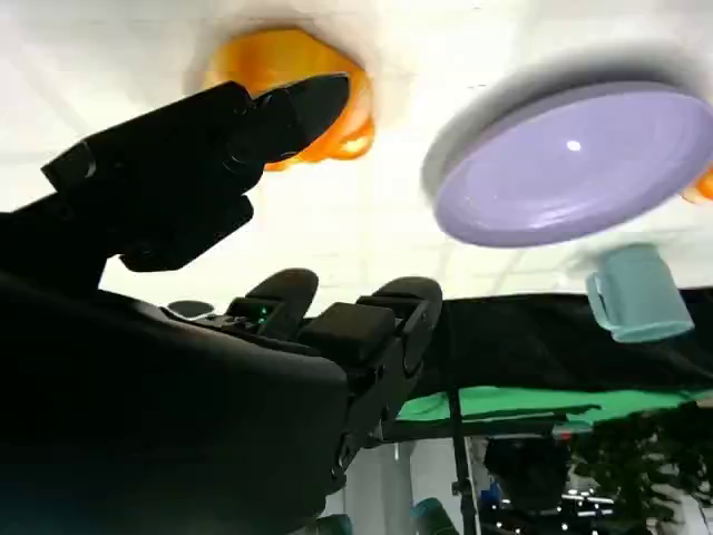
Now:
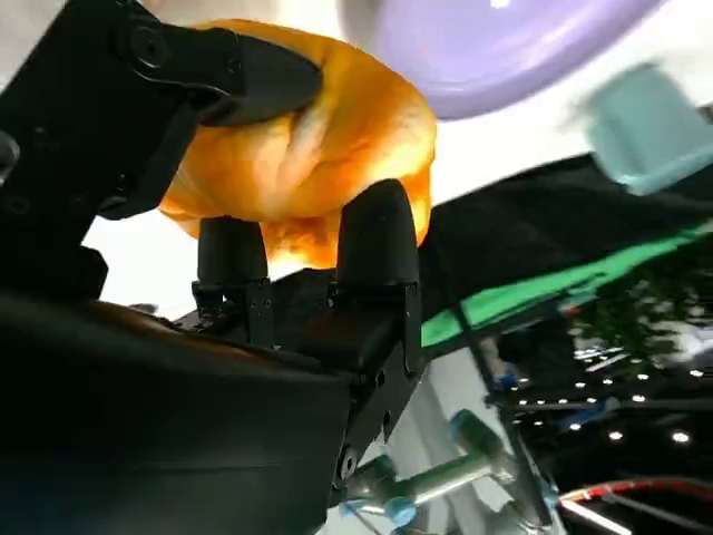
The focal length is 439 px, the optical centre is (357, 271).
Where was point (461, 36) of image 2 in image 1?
[497, 193]
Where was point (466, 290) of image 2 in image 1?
[465, 380]
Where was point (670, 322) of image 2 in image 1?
[674, 489]
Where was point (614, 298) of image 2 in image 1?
[617, 442]
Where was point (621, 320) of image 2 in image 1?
[621, 469]
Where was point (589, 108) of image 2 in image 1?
[594, 262]
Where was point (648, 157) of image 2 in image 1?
[629, 315]
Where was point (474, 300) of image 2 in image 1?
[471, 391]
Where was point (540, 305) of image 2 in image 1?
[534, 420]
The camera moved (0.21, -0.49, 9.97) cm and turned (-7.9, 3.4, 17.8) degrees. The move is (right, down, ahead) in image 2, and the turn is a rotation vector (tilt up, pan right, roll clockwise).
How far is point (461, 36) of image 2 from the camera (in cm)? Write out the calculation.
Match in image 1: (497, 193)
Lens distortion: small
Without the rotation = (497, 193) rotated by (7.9, -3.4, -17.8) degrees = (434, 95)
Shift in y = 95 − 36 = 59 px
Pixels from centre = 95 − 271 = -176 px
Depth = (focal length × move down − pixels from centre × move ahead) / shift = (439 × (-0.49) − (-176) × 9.97) / 59 = (-215.11 − (-1754.72)) / 59 = 1539.61 / 59 = 26.1 cm
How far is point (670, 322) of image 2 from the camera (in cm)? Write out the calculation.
Match in image 1: (674, 489)
Lens distortion: small
Without the rotation = (674, 489) rotated by (7.9, -3.4, -17.8) degrees = (662, 319)
Shift in x = 662 − 670 = -8 px, too small to triangulate
Depth by eye ≈ 405.2 cm
